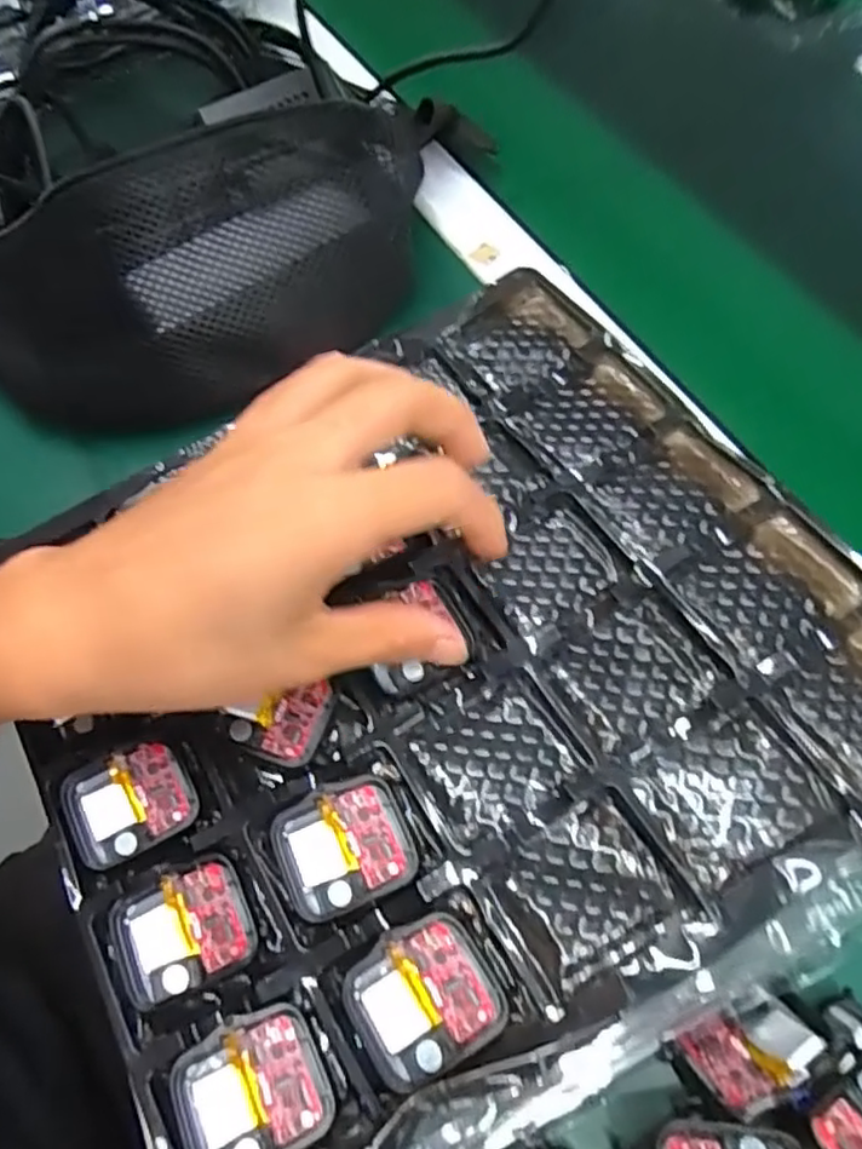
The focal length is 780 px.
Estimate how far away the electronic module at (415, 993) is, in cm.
22.9
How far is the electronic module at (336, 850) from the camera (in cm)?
25.0
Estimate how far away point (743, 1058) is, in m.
0.232
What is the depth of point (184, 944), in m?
0.240
